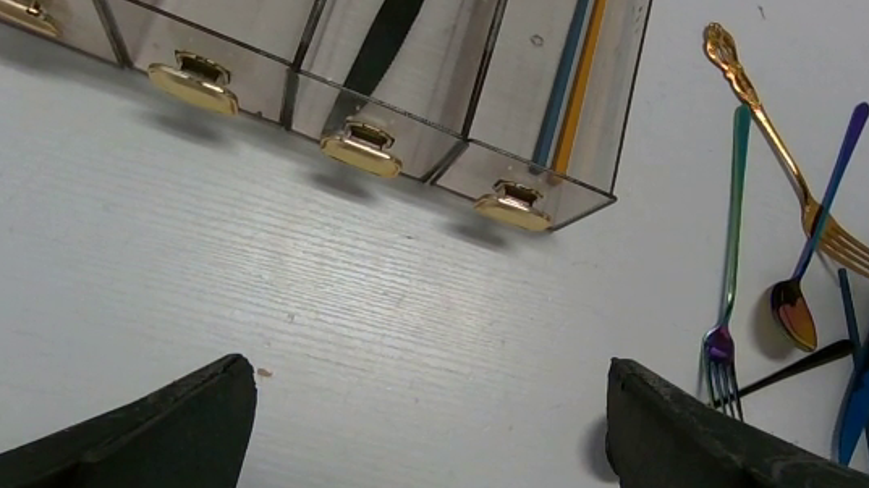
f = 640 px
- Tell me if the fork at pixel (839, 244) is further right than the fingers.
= Yep.
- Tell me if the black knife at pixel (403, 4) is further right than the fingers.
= Nope.
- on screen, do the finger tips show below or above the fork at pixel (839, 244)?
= Below.
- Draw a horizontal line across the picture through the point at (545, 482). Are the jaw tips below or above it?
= Above.
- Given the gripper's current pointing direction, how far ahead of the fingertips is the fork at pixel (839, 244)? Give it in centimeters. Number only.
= 22.1
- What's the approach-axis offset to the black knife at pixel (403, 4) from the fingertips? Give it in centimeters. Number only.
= 27.2
